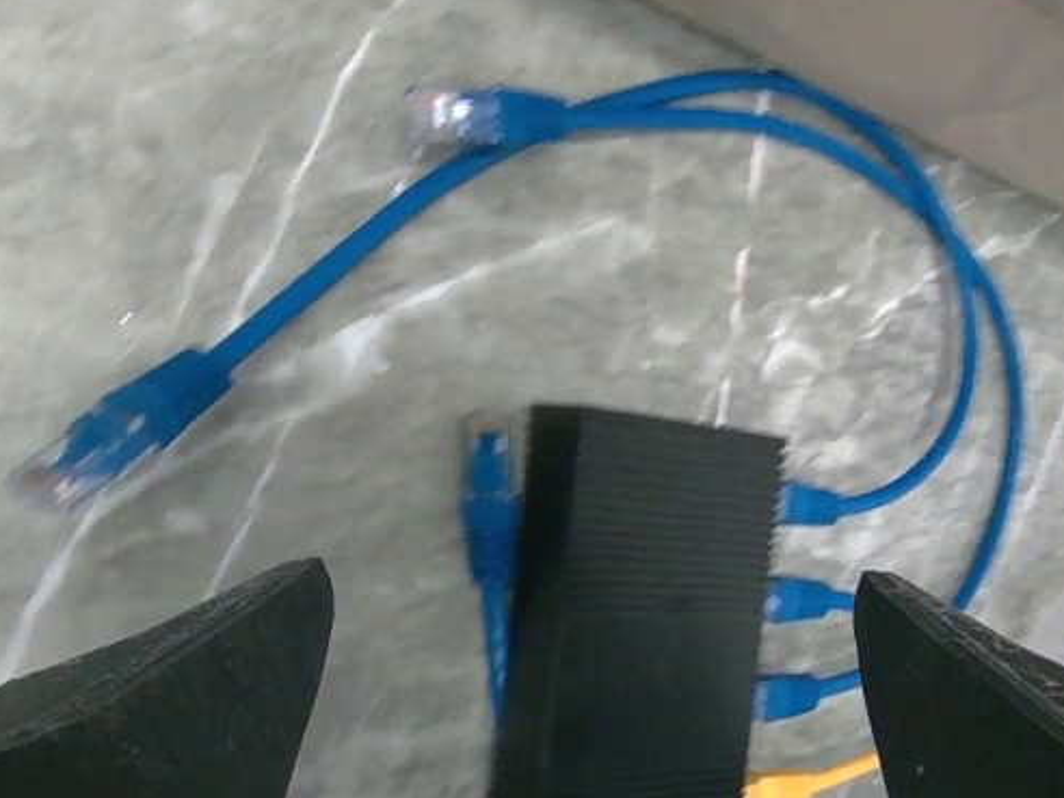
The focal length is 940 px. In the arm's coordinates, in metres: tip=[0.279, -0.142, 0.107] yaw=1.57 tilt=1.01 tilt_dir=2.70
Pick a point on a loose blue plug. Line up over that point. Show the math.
Loose blue plug: pixel (111, 427)
Going straight down, the gripper lands at: (382, 542)
Gap right in the image: about -0.060 m
Gap up in the image: about 0.026 m
Image right, in the arm's axes = (cos(yaw), sin(yaw)) = (cos(1.57), sin(1.57)) = (0.001, 1.000)
Image up, in the arm's axes = (-sin(yaw), cos(yaw)) = (-1.000, 0.001)
Move = gap right * image right + gap up * image up = -0.060 * (0.001, 1.000) + 0.026 * (-1.000, 0.001) = (-0.026, -0.060) m
Target = tip + move = (0.279, -0.142) + (-0.026, -0.060) = (0.253, -0.202) m
Distance to move = sqrt((-0.026)^2 + (-0.060)^2) = 0.065 m
Already lined up (within 0.02 m)? 0.065 >= 0.02, so no
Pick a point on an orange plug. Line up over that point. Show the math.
Orange plug: pixel (796, 786)
Going straight down, the gripper lands at: (382, 542)
Gap right in the image: about 0.134 m
Gap up in the image: about -0.083 m
Image right, in the arm's axes = (cos(yaw), sin(yaw)) = (cos(1.57), sin(1.57)) = (0.001, 1.000)
Image up, in the arm's axes = (-sin(yaw), cos(yaw)) = (-1.000, 0.001)
Move = gap right * image right + gap up * image up = 0.134 * (0.001, 1.000) + (-0.083) * (-1.000, 0.001) = (0.083, 0.134) m
Target = tip + move = (0.279, -0.142) + (0.083, 0.134) = (0.362, -0.008) m
Distance to move = sqrt(0.083^2 + 0.134^2) = 0.158 m
Already lined up (within 0.02 m)? 0.158 >= 0.02, so no
